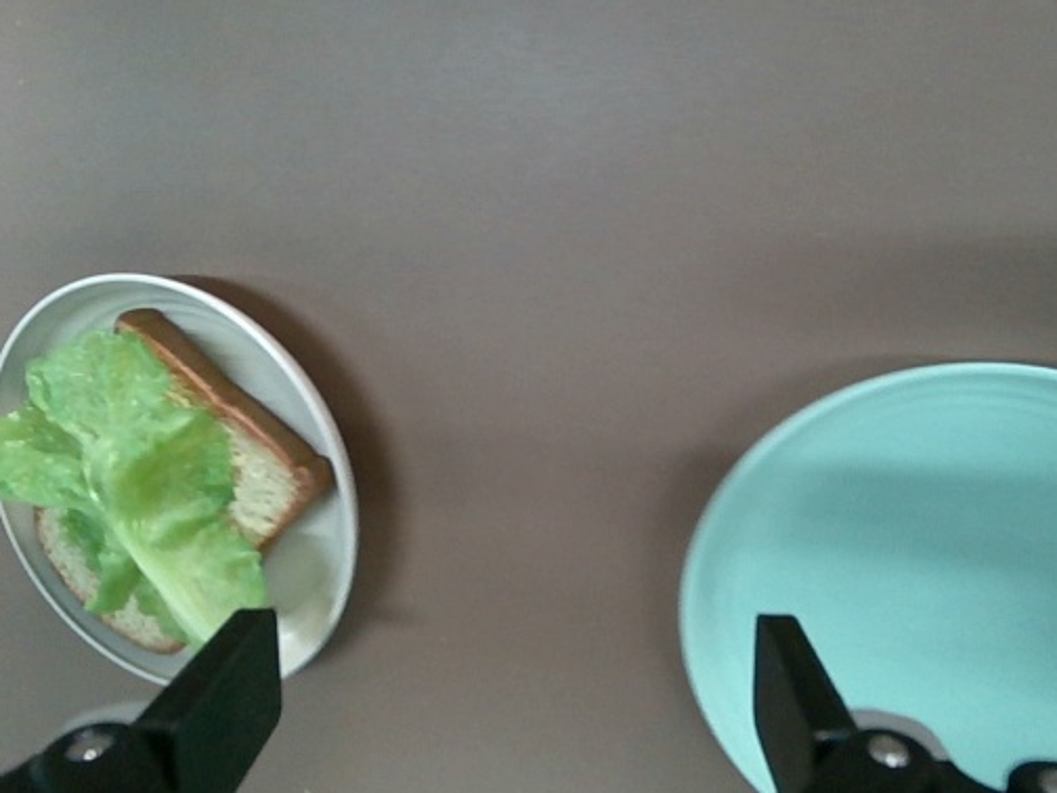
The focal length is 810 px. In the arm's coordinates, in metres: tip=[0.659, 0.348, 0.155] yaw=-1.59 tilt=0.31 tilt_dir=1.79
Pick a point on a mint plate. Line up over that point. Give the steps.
Mint plate: pixel (993, 546)
Where the gripper would land: (666, 418)
Gap right in the picture ≈ 0.117 m
Gap up in the picture ≈ -0.038 m
Picture right, in the arm's axes = (cos(yaw), sin(yaw)) = (cos(-1.59), sin(-1.59)) = (-0.019, -1.000)
Picture up, in the arm's axes = (-sin(yaw), cos(yaw)) = (1.000, -0.019)
Move = gap right × picture right + gap up × picture up = 0.117 × (-0.019, -1.000) + (-0.038) × (1.000, -0.019) = (-0.040, -0.116) m
Target = tip + move = (0.659, 0.348) + (-0.040, -0.116) = (0.619, 0.232) m
Length of the move = √((-0.040)² + (-0.116)²) = 0.123 m
Lined up before the move (within 0.02 m)? 0.123 ≥ 0.02, so no
